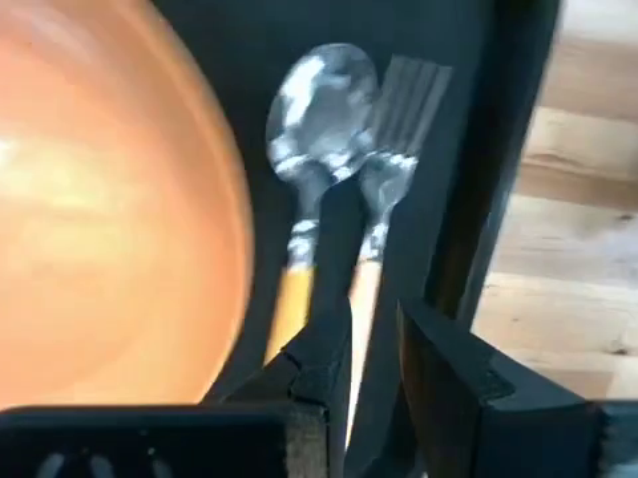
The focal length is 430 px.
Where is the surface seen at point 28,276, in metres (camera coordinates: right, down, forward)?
(-0.128, 0.017, 0.195)

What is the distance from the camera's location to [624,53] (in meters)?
0.195

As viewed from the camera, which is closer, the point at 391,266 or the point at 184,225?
the point at 184,225

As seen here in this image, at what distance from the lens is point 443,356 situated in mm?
73

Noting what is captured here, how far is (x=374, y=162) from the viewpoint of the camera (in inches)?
7.58

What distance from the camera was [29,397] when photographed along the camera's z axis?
21.2cm

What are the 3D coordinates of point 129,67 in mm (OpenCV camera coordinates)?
(-69, -63, 159)

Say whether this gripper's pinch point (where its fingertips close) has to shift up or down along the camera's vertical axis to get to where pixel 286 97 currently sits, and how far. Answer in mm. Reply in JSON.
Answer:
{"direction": "up", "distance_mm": 75}

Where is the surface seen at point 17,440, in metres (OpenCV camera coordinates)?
(-0.024, 0.016, 0.036)

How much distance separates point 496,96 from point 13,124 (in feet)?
0.653

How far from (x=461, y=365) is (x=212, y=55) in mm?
158

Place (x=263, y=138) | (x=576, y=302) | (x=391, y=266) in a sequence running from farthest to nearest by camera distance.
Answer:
(x=576, y=302), (x=391, y=266), (x=263, y=138)

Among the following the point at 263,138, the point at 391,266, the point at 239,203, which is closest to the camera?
the point at 239,203

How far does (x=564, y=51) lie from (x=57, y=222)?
23.8 cm

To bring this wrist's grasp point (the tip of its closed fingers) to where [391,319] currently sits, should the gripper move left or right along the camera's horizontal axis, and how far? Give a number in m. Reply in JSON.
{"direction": "right", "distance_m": 0.023}

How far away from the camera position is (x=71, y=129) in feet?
0.580

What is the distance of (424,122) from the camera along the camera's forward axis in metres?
0.191

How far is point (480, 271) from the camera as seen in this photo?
0.661 feet

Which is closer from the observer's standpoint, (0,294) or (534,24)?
(534,24)

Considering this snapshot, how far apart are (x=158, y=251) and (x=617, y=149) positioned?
0.228m

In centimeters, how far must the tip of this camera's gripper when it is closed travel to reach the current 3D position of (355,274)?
9.9

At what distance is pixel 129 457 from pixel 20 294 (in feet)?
0.655

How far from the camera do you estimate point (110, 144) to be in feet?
0.590

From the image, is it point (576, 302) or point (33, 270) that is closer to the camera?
point (33, 270)

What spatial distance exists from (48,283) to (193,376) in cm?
7.8

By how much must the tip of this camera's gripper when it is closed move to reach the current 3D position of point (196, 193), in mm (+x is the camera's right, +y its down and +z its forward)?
(-65, -37, 69)

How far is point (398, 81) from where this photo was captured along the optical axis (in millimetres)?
183
